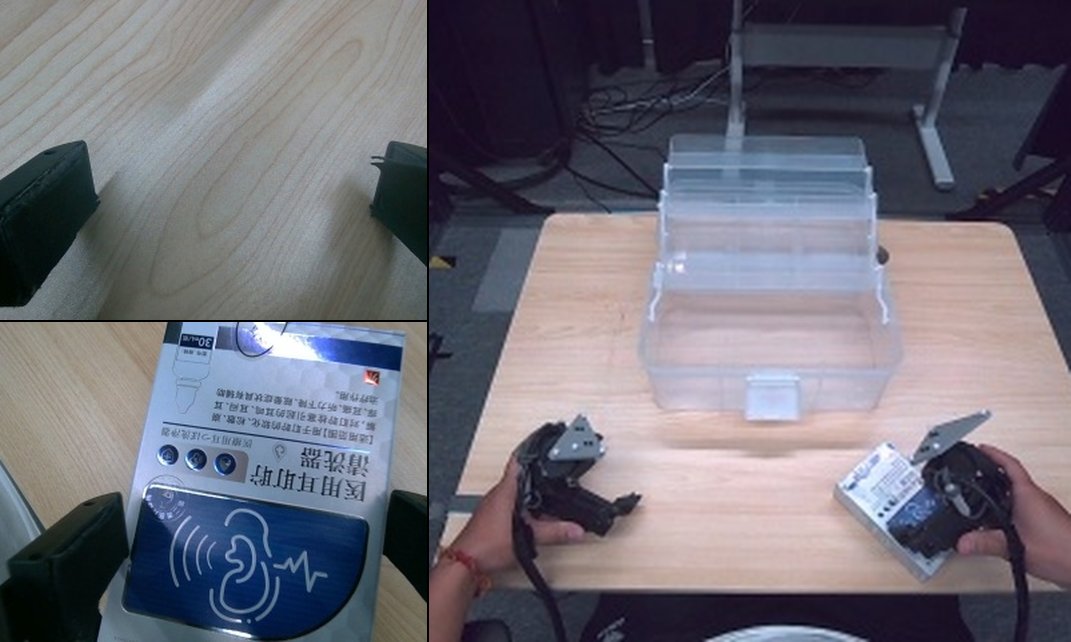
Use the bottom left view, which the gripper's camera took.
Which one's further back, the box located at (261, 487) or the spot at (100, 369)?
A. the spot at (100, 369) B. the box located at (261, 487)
A.
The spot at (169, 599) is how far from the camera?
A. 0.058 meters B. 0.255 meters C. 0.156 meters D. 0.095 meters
D.
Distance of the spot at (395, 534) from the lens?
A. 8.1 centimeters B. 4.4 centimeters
A.
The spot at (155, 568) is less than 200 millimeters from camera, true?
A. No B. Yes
B.
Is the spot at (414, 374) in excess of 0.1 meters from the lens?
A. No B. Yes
B.
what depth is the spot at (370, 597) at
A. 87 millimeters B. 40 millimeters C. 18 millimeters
A.
